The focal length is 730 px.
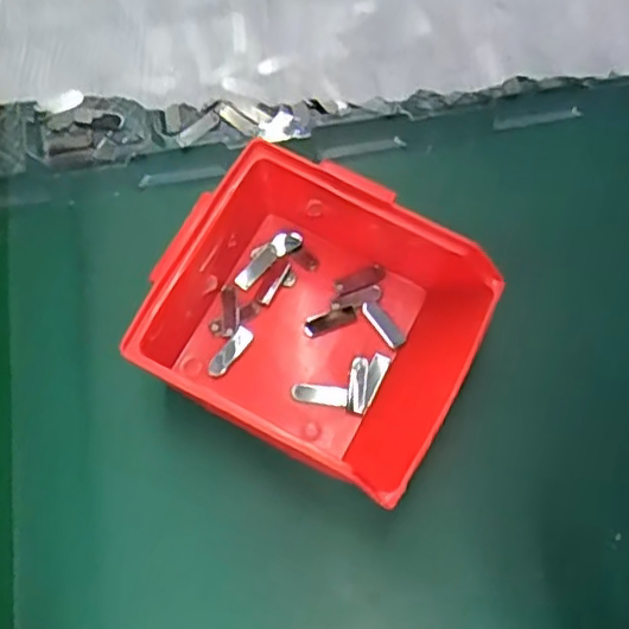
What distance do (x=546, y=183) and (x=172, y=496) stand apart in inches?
10.74

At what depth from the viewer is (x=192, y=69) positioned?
43.3 centimetres

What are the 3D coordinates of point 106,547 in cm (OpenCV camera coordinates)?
(-10.0, 11.2, 34.7)

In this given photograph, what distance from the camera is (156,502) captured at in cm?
35.3

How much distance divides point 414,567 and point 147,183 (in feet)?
0.825

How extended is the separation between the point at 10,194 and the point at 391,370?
23.7 cm

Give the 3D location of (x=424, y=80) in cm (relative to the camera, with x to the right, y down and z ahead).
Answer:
(7.0, -14.9, 46.3)

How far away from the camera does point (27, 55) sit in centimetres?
41.5

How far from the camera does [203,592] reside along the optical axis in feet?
1.121

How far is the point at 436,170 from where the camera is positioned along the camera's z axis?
1.385 ft

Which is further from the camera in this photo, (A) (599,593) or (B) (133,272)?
(B) (133,272)

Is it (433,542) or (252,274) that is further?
(252,274)

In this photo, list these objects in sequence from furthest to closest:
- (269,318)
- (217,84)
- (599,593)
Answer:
1. (217,84)
2. (269,318)
3. (599,593)

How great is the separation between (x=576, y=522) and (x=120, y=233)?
286 millimetres

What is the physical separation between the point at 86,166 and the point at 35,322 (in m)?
0.094

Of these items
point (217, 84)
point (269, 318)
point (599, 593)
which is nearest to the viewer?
point (599, 593)

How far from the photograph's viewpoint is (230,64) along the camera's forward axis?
44.1cm

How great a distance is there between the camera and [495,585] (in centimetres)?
34.1

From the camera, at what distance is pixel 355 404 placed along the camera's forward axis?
1.216 feet

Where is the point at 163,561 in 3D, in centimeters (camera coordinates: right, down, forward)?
(-7.3, 11.9, 34.6)

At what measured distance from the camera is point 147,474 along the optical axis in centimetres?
35.8

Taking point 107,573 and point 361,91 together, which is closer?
point 107,573

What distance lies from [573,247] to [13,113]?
33.5cm
